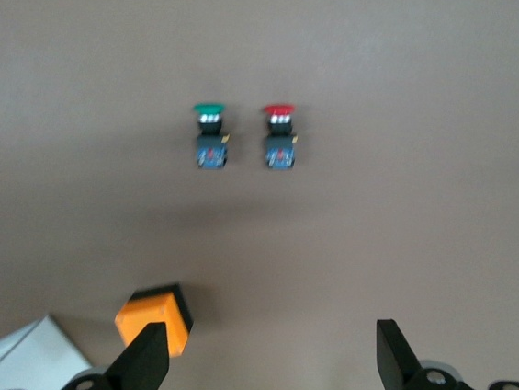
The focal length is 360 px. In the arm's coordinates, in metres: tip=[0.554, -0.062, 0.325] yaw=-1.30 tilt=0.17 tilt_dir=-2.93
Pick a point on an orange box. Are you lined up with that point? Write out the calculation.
Orange box: pixel (145, 308)
Going straight down, the gripper lands at: (287, 171)
Error right in the picture ≈ -0.195 m
Error up in the picture ≈ -0.175 m
Picture right, in the arm's axes = (cos(yaw), sin(yaw)) = (cos(-1.30), sin(-1.30)) = (0.267, -0.964)
Picture up, in the arm's axes = (-sin(yaw), cos(yaw)) = (0.964, 0.267)
Move = error right * picture right + error up * picture up = -0.195 * (0.267, -0.964) + (-0.175) * (0.964, 0.267) = (-0.221, 0.141) m
Target = tip + move = (0.554, -0.062) + (-0.221, 0.141) = (0.333, 0.079) m
Distance to move = sqrt((-0.221)^2 + 0.141^2) = 0.262 m
Lined up (within 0.02 m)? 0.262 >= 0.02, so no
